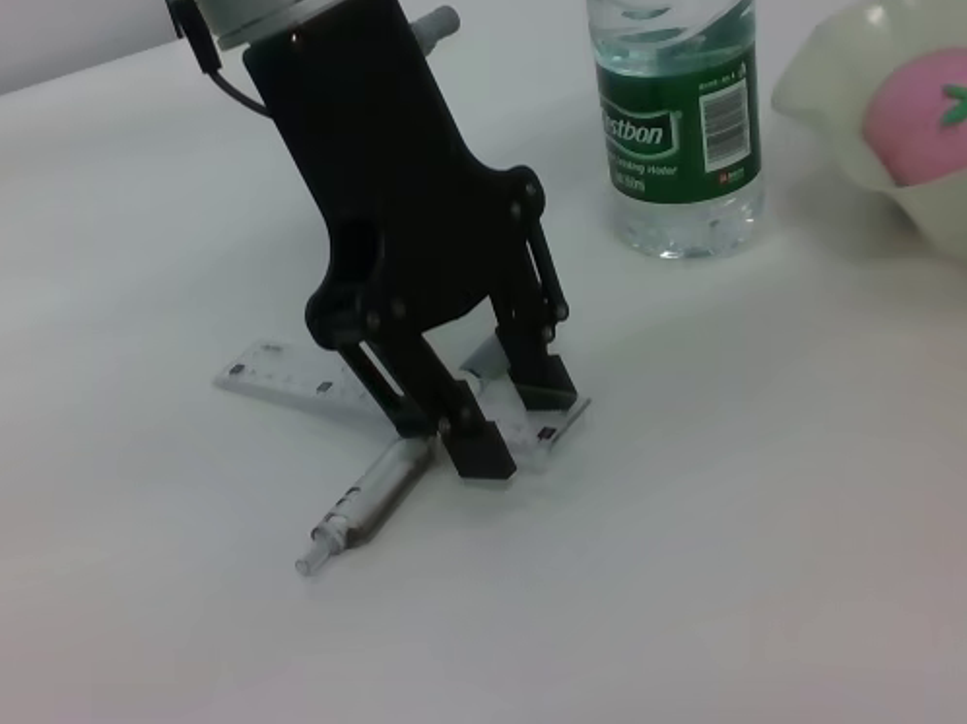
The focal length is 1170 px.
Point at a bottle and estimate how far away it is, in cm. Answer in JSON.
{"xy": [678, 57], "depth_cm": 41.7}
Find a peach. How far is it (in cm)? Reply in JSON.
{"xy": [962, 113], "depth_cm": 42.2}
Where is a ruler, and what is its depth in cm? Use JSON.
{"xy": [315, 385], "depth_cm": 44.3}
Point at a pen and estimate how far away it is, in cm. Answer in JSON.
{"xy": [366, 501], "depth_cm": 37.1}
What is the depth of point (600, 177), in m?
0.540
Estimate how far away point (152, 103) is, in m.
0.736
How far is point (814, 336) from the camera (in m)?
0.411
